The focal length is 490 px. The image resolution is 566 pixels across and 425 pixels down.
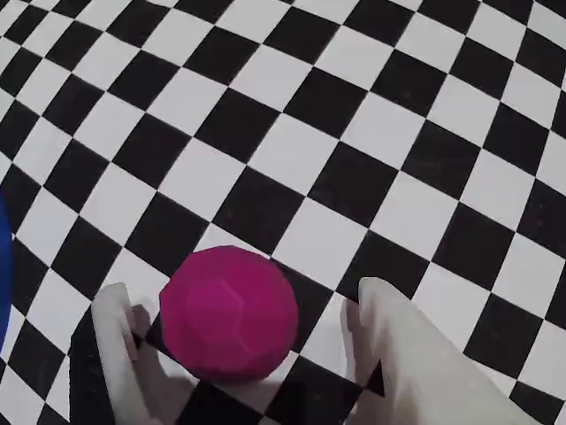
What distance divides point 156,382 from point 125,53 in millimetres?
112

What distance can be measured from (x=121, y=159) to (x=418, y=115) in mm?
95

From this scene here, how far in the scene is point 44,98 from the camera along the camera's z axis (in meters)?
0.149

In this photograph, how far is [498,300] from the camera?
13.0cm

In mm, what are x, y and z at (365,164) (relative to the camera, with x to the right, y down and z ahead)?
(14, -13, 142)

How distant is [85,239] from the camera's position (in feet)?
0.440

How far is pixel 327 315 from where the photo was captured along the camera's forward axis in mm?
129

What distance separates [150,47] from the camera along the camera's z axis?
0.507ft

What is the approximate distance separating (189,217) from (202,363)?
0.164 ft

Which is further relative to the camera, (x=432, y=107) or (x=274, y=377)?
(x=432, y=107)

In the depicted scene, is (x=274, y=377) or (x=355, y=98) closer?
(x=274, y=377)

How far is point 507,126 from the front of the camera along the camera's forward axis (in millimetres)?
146

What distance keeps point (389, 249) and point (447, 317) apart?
2.5cm

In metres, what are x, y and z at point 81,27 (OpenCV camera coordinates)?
(-0.094, -0.073, 0.158)

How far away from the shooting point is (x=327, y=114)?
5.77 inches

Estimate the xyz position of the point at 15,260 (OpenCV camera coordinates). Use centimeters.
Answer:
(-10.2, 1.7, 13.1)

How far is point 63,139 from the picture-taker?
0.472 ft

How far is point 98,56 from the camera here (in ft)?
0.505

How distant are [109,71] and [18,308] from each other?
8.9cm
